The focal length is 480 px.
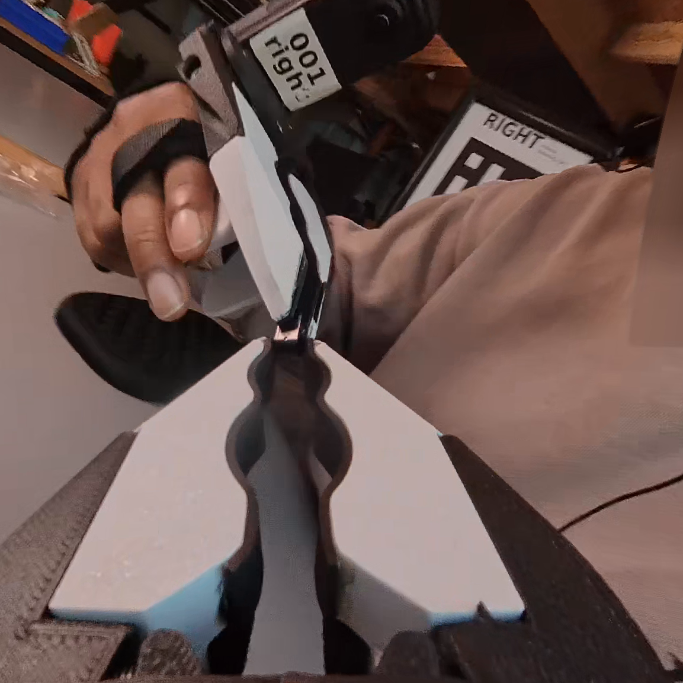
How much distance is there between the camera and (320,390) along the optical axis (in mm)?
110

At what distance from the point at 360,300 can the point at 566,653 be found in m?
0.365

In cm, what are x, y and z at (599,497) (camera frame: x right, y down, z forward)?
(11.3, 7.2, 21.9)

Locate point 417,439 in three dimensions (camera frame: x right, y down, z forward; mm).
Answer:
(14, 20, 95)

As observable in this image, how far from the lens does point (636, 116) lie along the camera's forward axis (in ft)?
15.382

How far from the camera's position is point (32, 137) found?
2.178 ft

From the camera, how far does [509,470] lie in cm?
24.7

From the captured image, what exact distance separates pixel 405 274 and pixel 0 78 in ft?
3.201

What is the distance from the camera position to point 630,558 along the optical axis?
0.653ft

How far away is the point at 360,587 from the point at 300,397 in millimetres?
412

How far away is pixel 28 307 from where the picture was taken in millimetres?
328

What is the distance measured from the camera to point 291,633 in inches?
8.63

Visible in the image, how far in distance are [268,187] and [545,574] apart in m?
0.135

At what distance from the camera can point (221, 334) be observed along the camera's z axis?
0.445 m

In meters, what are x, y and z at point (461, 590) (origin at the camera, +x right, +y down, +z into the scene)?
(0.017, 0.035, 0.066)

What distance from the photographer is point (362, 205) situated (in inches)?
118.89
